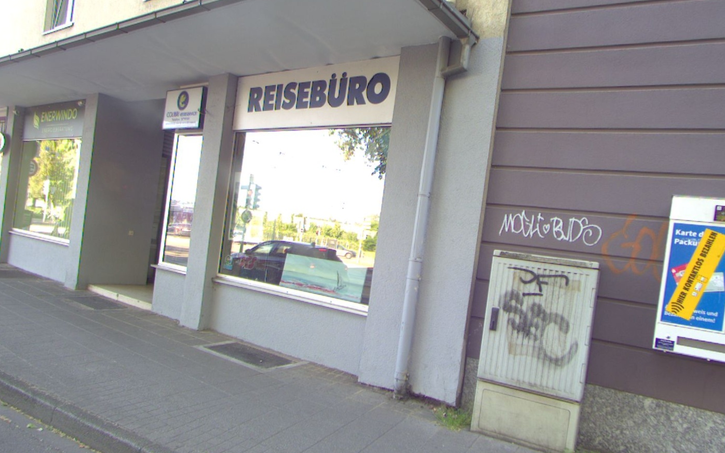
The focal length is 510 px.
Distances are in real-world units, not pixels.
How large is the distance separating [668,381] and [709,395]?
0.26 m

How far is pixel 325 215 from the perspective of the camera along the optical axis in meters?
10.3

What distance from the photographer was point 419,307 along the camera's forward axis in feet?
14.9

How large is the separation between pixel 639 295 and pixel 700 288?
45 cm

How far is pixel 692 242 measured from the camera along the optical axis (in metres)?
3.42

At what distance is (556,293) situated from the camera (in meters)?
3.72

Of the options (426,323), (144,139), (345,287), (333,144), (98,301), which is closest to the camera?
(426,323)

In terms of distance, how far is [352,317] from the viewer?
5207 mm

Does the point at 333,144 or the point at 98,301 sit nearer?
the point at 333,144

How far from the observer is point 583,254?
157 inches

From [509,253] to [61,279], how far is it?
8.41 m

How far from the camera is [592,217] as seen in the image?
3957mm

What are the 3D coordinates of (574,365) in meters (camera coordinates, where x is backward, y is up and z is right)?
(-3.61, -0.96, 1.52)

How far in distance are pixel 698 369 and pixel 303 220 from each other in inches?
310

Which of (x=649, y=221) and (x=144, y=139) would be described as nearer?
(x=649, y=221)

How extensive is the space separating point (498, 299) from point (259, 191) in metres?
3.50

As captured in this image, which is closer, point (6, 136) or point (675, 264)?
point (675, 264)

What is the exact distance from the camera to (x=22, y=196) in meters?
10.9

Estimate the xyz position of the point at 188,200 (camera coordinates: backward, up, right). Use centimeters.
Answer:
(-711, 35, -240)

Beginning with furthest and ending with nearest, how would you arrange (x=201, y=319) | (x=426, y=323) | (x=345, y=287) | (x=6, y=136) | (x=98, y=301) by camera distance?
(x=6, y=136) → (x=98, y=301) → (x=201, y=319) → (x=345, y=287) → (x=426, y=323)

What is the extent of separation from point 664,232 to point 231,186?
488cm

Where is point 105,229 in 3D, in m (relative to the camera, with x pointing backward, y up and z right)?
(-8.78, -0.06, -4.38)

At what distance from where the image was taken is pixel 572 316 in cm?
366
